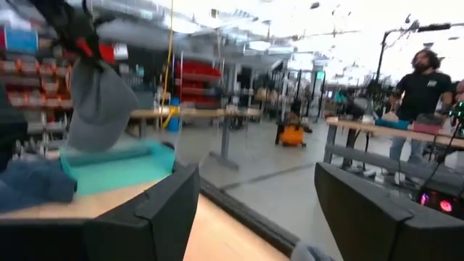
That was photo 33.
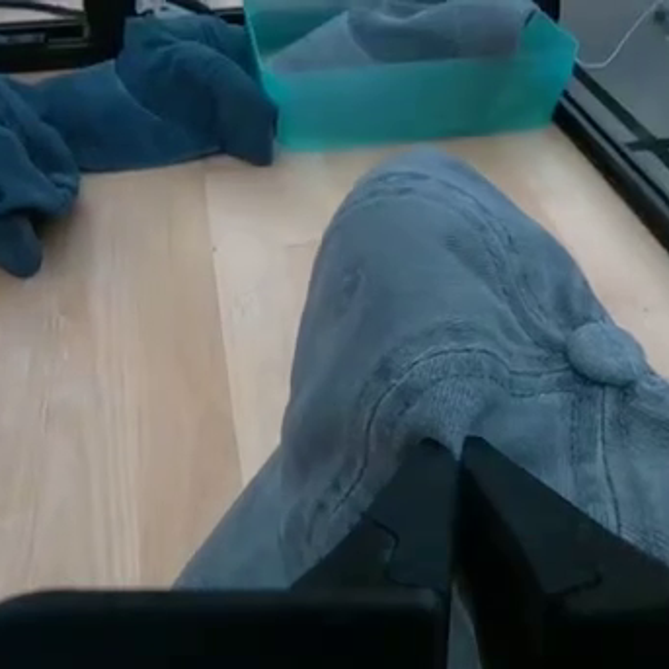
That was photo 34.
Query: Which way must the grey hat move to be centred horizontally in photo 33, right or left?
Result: right
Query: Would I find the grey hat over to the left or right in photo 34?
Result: right
